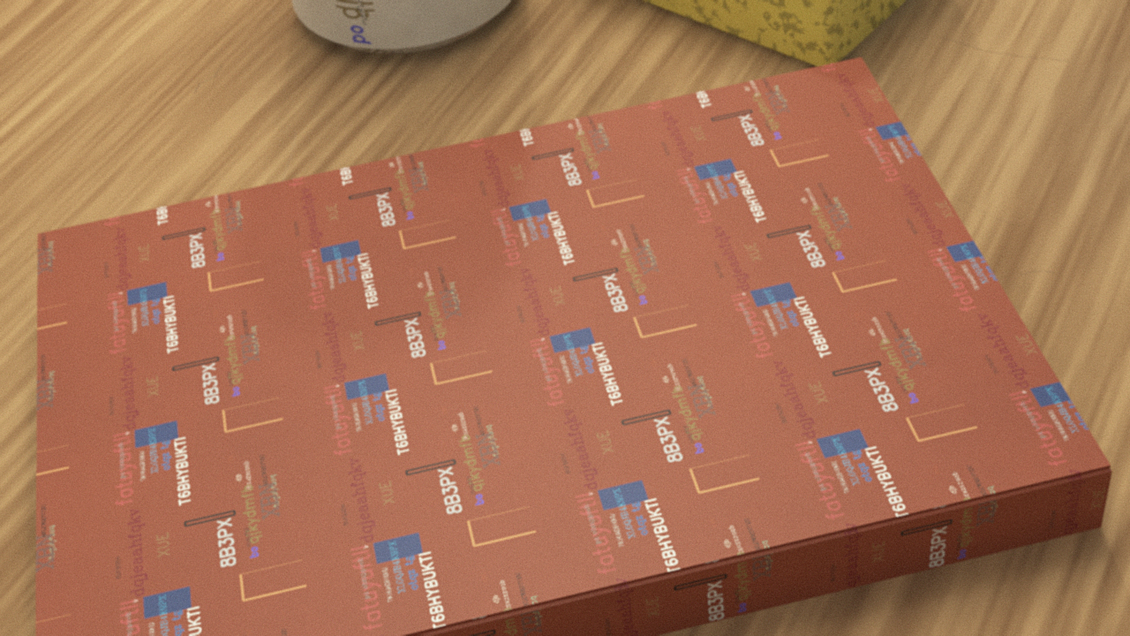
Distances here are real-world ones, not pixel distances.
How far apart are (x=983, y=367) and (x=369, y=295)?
0.507ft

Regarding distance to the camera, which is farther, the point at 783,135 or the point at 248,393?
the point at 783,135

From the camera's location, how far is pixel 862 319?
41.7cm

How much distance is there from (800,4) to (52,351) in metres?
0.238

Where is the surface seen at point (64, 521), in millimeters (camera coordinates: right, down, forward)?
(-116, 47, 395)

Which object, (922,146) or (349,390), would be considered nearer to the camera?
(349,390)

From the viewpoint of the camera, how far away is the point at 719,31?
545 mm

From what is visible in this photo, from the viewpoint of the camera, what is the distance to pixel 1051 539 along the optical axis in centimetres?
39.0

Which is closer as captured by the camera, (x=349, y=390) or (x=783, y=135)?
(x=349, y=390)

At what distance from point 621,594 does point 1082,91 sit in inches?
9.20

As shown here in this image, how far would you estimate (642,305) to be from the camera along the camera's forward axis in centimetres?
42.8

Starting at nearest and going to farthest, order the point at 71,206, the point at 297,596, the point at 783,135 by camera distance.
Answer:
the point at 297,596 < the point at 783,135 < the point at 71,206

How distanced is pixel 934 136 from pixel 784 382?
128 mm

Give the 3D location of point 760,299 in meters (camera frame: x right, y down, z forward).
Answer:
(0.049, -0.005, 0.426)

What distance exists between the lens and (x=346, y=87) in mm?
542

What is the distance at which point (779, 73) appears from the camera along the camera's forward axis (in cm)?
52.6

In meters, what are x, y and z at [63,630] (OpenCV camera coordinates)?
(-0.109, 0.068, 0.373)

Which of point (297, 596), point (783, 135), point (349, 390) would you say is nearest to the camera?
point (297, 596)

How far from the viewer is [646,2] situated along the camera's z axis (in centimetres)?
56.0

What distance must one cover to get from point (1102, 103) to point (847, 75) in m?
0.078

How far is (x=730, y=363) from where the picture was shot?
41.1 cm

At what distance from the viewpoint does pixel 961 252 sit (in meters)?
0.431

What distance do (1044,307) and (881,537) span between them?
0.101 meters
